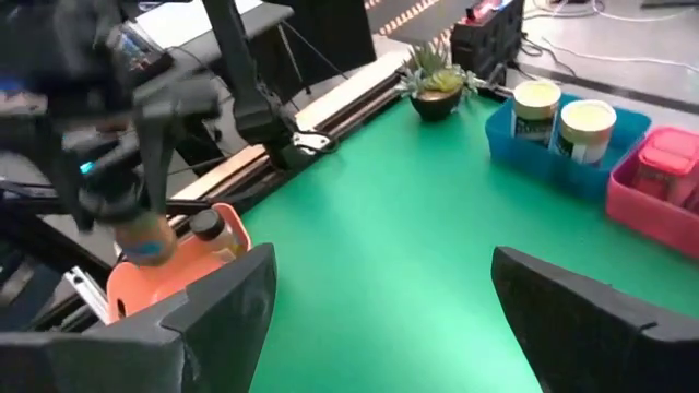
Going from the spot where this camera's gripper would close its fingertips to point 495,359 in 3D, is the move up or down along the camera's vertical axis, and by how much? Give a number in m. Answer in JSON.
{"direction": "down", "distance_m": 0.163}

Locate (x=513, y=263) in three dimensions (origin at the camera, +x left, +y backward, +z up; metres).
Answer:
(-0.044, -0.097, -0.018)

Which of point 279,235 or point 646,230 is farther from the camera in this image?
point 279,235

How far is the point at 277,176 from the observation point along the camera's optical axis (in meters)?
0.691

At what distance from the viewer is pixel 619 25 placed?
228.7cm

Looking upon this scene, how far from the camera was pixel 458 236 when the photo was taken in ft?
1.682

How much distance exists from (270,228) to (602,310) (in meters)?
0.588

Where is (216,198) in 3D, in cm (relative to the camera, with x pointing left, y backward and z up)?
(26.6, -68.2, 0.0)

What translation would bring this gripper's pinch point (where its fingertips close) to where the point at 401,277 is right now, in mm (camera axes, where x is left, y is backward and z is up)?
(-54, -383, -92)

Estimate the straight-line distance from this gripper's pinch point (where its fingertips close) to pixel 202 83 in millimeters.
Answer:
248

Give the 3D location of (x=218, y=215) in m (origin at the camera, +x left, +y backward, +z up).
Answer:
(0.195, -0.508, -0.025)

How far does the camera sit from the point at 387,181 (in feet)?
2.040

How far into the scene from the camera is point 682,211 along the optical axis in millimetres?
385

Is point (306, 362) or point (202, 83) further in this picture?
point (306, 362)

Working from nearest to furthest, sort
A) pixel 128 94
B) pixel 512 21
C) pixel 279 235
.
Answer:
pixel 128 94 → pixel 279 235 → pixel 512 21

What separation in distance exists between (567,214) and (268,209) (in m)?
0.485

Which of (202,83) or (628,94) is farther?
(628,94)

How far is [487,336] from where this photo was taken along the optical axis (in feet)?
1.357

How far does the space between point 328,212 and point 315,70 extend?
5.189 ft

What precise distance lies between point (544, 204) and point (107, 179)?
20.54 inches

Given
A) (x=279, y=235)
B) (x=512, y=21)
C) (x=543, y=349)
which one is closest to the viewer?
(x=543, y=349)

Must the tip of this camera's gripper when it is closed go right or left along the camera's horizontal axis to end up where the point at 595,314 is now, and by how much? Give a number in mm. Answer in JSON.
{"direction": "right", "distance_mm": 37}

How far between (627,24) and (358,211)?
2671mm

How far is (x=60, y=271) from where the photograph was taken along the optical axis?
1.635ft

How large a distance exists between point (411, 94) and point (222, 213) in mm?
392

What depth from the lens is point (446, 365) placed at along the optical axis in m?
0.406

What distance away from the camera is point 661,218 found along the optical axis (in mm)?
409
